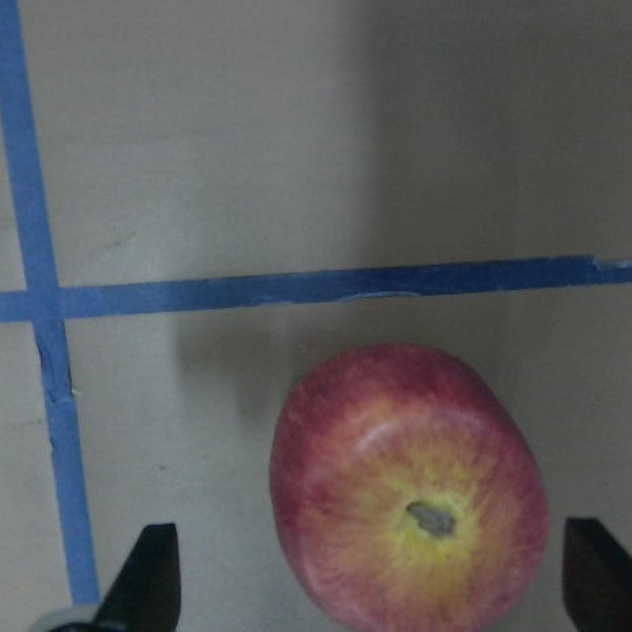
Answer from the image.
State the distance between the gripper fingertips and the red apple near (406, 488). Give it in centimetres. 2.0
